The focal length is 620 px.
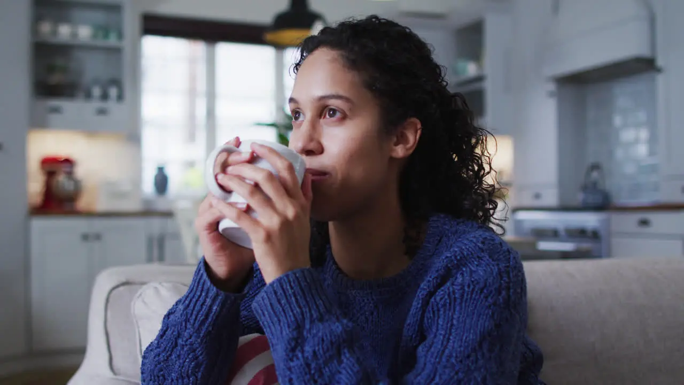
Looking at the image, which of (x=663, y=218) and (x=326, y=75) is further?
(x=663, y=218)

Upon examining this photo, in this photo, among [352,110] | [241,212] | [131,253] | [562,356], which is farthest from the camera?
[131,253]

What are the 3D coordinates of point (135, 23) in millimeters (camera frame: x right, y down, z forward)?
(-1609, -1317, 4812)

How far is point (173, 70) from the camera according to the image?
5.21 meters

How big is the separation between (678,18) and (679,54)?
0.73 feet

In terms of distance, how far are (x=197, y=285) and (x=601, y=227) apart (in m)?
3.62

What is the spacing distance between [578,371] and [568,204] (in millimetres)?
3969

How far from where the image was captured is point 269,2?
17.1 ft

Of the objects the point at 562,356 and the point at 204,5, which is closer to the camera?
the point at 562,356

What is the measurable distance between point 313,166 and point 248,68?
4.78 m

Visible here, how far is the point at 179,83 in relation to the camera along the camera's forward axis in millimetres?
5242

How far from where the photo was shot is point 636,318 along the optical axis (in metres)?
1.23

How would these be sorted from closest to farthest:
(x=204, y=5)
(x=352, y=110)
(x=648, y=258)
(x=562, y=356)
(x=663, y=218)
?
(x=352, y=110), (x=562, y=356), (x=648, y=258), (x=663, y=218), (x=204, y=5)

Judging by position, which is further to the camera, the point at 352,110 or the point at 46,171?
the point at 46,171

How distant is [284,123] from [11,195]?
2.24 meters

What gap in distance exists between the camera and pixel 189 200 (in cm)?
509

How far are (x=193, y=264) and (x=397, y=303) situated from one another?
0.54 meters

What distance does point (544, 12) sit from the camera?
4.96 m

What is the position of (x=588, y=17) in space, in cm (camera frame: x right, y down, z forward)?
(178, -126, 446)

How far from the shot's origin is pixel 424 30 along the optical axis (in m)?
5.68

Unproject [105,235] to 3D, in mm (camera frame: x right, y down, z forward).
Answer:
(-1622, 291, 4238)

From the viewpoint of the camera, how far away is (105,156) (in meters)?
4.82

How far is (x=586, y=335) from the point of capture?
3.90 ft
